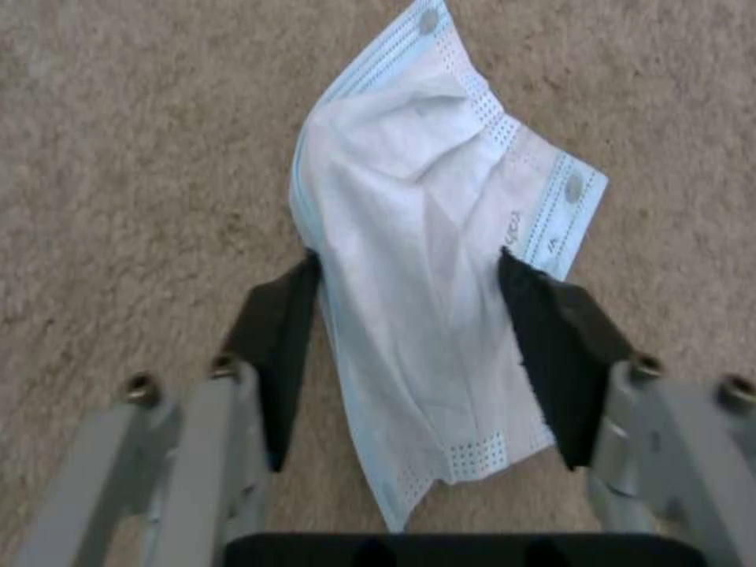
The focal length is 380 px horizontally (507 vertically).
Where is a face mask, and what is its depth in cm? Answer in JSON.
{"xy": [418, 178], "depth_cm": 12.7}
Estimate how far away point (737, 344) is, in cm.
13.7
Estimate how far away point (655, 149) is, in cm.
14.5
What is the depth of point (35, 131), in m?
0.13
